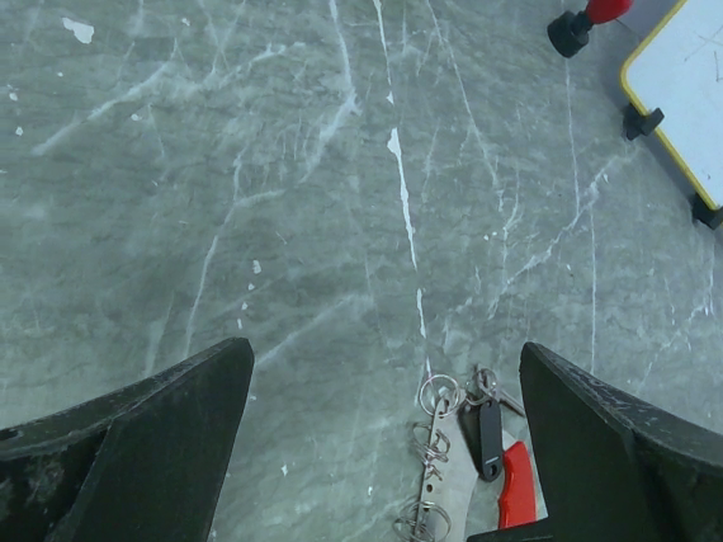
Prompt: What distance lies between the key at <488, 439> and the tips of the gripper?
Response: roughly 16.9 cm

